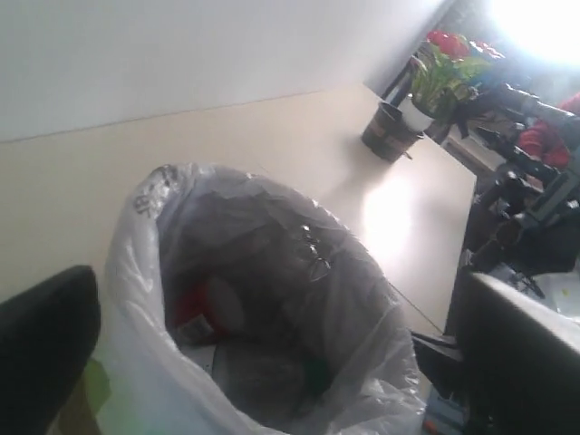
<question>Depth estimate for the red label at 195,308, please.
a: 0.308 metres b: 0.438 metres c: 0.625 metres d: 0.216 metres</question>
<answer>b: 0.438 metres</answer>
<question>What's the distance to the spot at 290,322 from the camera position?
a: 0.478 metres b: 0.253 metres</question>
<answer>a: 0.478 metres</answer>
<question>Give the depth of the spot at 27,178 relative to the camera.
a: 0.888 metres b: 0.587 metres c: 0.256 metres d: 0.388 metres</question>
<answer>b: 0.587 metres</answer>
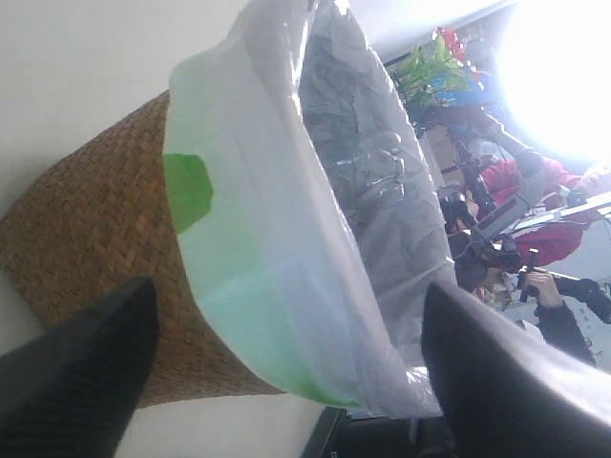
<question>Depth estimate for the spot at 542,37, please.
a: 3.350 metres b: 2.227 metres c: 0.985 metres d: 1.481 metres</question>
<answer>b: 2.227 metres</answer>
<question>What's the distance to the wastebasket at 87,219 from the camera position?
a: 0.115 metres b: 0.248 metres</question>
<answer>b: 0.248 metres</answer>
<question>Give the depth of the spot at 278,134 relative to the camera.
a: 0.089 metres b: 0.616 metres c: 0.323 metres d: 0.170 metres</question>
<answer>d: 0.170 metres</answer>
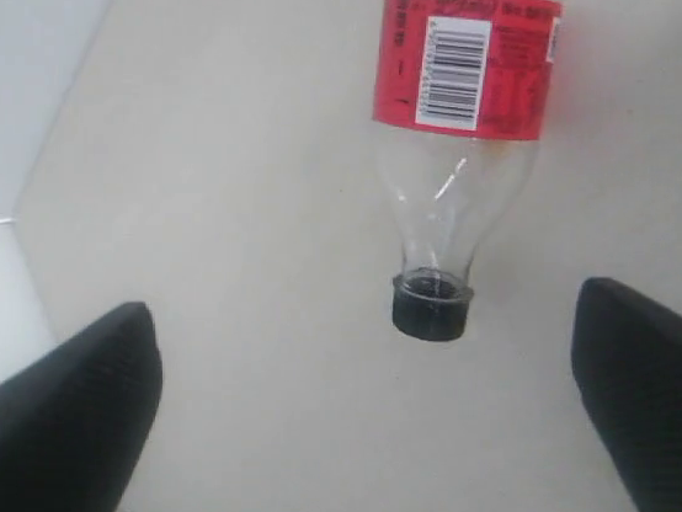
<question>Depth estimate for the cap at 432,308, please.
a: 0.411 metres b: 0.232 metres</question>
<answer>b: 0.232 metres</answer>
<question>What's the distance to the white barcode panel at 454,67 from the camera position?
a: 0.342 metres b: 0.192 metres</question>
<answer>b: 0.192 metres</answer>
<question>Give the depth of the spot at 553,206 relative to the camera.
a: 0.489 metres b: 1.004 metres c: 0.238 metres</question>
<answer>c: 0.238 metres</answer>
